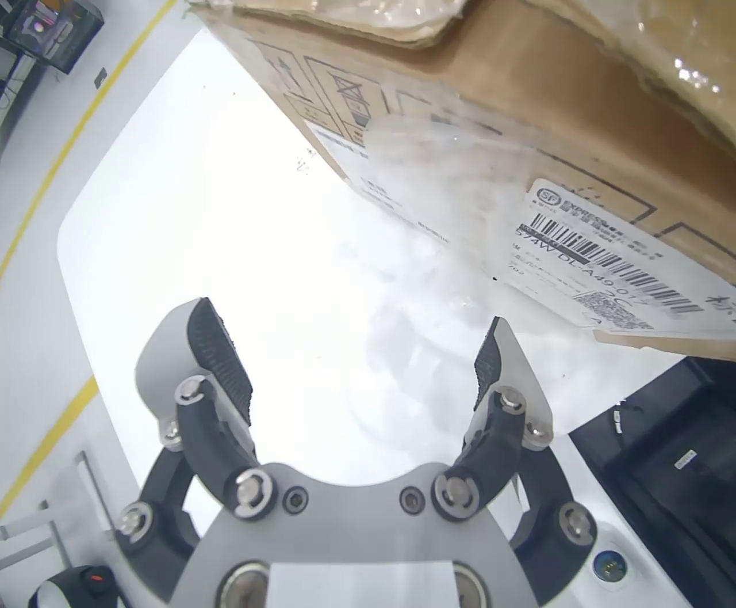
Input: Tell me the distance between point (102, 388) and point (97, 84).
[1] 2155 millimeters
[2] 4072 millimeters
[3] 1140 millimeters
Output: [1] 2155 millimeters
Input: Looking at this photo, what's the depth of point (562, 402)?
[1] 186 millimeters
[2] 90 millimeters
[3] 43 millimeters
[4] 386 millimeters
Output: [1] 186 millimeters
Input: If I'm looking through this camera, how far away is point (102, 388)?
[1] 152 millimeters
[2] 359 millimeters
[3] 233 millimeters
[4] 551 millimeters
Output: [2] 359 millimeters
Input: What is the Euclidean distance between point (562, 402) and point (527, 310)?
[1] 122 millimeters
[2] 68 millimeters
[3] 216 millimeters
[4] 39 millimeters
Output: [2] 68 millimeters
Input: Camera distance of point (252, 323)?
[1] 277 millimeters
[2] 549 millimeters
Output: [1] 277 millimeters
Input: what is distance of point (407, 400) to the camera
[1] 453 millimeters
[2] 223 millimeters
Output: [2] 223 millimeters
Input: What's farther from the viewpoint: point (97, 84) or point (527, 310)?
[1] point (97, 84)
[2] point (527, 310)
Output: [1] point (97, 84)
Input: Need depth of point (347, 54) from the camera.
[1] 76 millimeters
[2] 135 millimeters
Output: [1] 76 millimeters
